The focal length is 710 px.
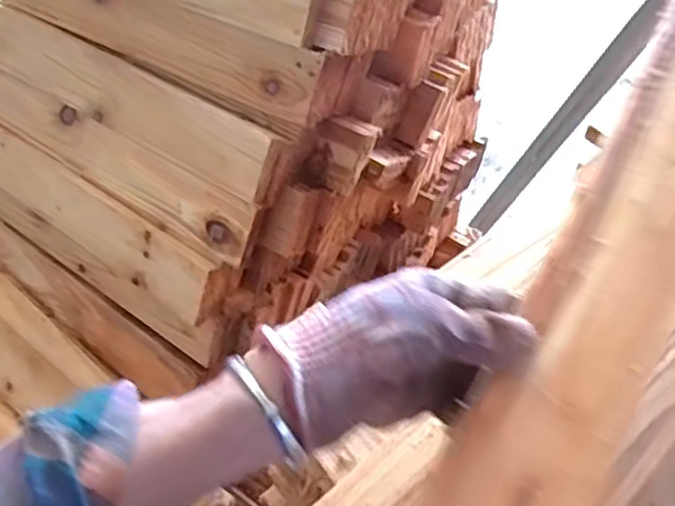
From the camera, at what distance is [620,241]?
409 millimetres

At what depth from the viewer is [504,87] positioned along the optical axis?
2284 mm

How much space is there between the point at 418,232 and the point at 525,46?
4.702 feet

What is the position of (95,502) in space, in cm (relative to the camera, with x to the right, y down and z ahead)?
(-10.9, 11.2, 31.1)

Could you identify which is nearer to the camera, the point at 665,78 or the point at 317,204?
the point at 665,78

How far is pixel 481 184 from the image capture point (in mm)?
2224

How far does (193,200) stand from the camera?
29.34 inches

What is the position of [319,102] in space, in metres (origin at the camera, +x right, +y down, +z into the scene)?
(-0.019, -0.147, 0.693)

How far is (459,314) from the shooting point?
36.1 cm

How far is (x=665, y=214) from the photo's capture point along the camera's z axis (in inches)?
16.51

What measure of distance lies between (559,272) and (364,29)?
365mm

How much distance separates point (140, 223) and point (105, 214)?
5.2cm

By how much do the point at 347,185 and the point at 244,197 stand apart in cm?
10.8

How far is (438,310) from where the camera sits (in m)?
0.357

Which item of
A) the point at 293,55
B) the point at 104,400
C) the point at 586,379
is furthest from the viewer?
the point at 293,55

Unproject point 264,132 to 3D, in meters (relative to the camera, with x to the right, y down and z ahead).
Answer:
(-0.073, -0.118, 0.690)

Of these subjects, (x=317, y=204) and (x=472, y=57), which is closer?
(x=317, y=204)

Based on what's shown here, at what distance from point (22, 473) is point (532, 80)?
2211 millimetres

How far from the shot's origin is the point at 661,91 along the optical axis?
0.449 meters

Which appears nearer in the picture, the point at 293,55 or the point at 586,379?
the point at 586,379

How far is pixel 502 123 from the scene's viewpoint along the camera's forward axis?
7.545 feet

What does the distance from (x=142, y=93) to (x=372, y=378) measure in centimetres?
54.1

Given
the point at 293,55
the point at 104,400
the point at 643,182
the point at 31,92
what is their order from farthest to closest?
the point at 31,92 → the point at 293,55 → the point at 643,182 → the point at 104,400
